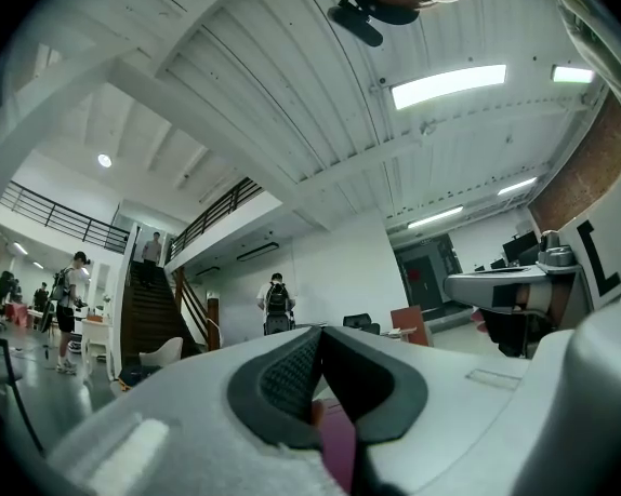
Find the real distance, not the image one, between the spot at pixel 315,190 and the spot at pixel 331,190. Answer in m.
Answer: The distance is about 0.43 m.
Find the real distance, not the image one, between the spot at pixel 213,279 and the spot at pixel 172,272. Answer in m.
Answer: The distance is about 1.28 m.
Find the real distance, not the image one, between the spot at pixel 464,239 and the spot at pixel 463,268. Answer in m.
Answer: The distance is about 0.84 m.
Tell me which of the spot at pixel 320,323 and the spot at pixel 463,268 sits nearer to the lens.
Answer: Closer: the spot at pixel 320,323
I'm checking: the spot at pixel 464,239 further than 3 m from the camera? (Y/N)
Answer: Y
